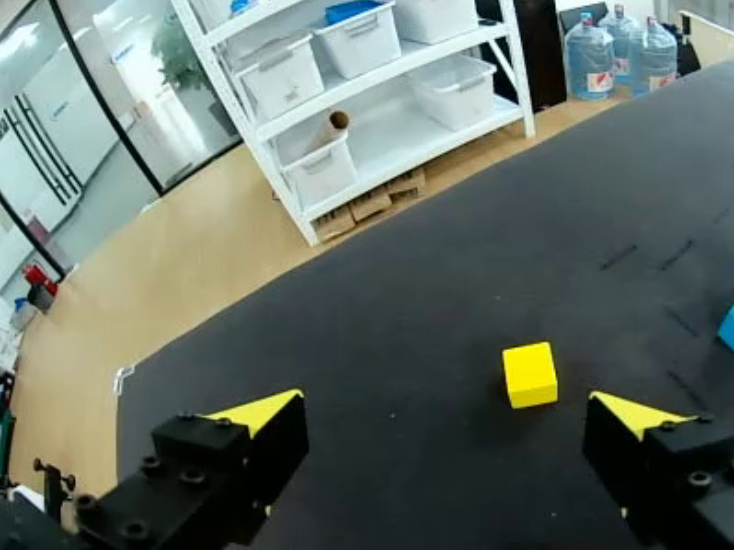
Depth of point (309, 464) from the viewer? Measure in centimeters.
25.7 centimeters
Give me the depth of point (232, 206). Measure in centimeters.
214.0 centimeters
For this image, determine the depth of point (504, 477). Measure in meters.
0.201 meters
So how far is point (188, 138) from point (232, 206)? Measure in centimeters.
101.6 centimeters
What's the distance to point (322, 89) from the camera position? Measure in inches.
49.0 inches
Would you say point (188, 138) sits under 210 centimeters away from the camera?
no
